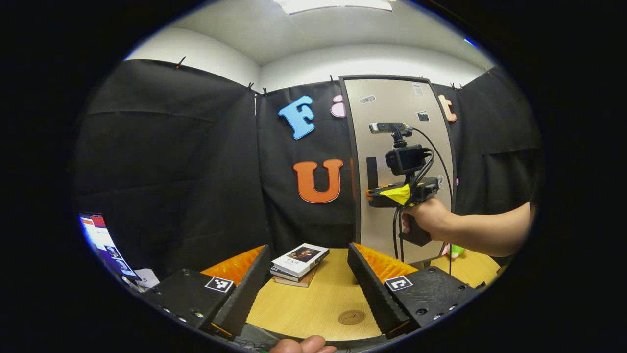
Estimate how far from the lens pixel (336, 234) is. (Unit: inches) ~36 in
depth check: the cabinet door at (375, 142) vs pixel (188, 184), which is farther Pixel (188, 184)
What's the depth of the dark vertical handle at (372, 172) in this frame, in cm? ~44 cm
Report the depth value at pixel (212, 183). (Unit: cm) ~71 cm
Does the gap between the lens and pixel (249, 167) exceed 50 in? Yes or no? No
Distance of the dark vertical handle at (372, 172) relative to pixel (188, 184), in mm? ~793 mm
